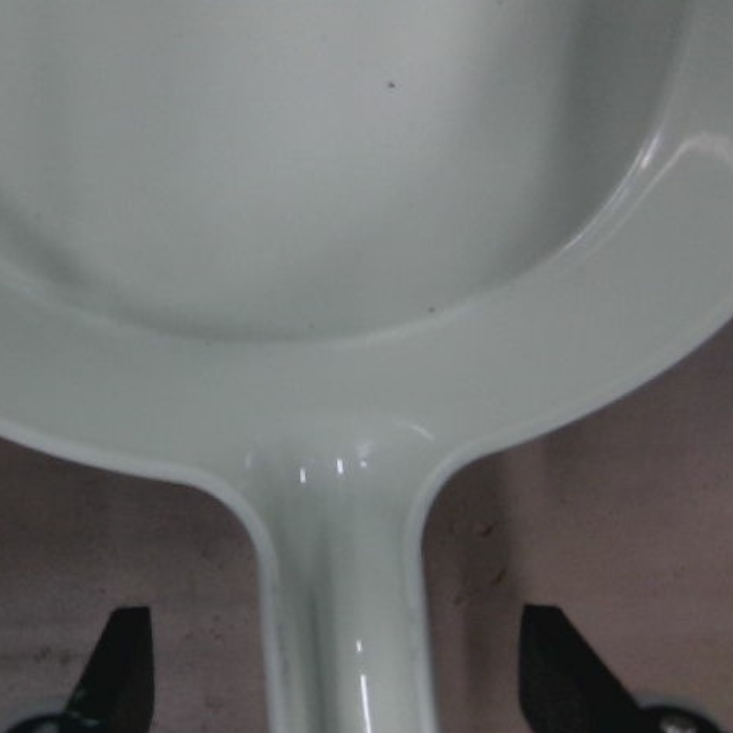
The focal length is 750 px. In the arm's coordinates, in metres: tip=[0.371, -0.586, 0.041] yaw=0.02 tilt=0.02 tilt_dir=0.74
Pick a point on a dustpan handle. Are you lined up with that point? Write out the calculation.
Dustpan handle: pixel (349, 625)
Going straight down, the gripper lands at: (334, 636)
Gap right in the picture ≈ -0.001 m
Gap up in the picture ≈ 0.018 m
Picture right, in the arm's axes = (cos(yaw), sin(yaw)) = (cos(0.02), sin(0.02)) = (1.000, 0.020)
Picture up, in the arm's axes = (-sin(yaw), cos(yaw)) = (-0.020, 1.000)
Move = gap right * picture right + gap up * picture up = -0.001 * (1.000, 0.020) + 0.018 * (-0.020, 1.000) = (-0.001, 0.018) m
New position = tip + move = (0.371, -0.586) + (-0.001, 0.018) = (0.370, -0.568) m
Distance to move = sqrt((-0.001)^2 + 0.018^2) = 0.018 m
Lined up (within 0.02 m)? 0.018 < 0.02, so yes
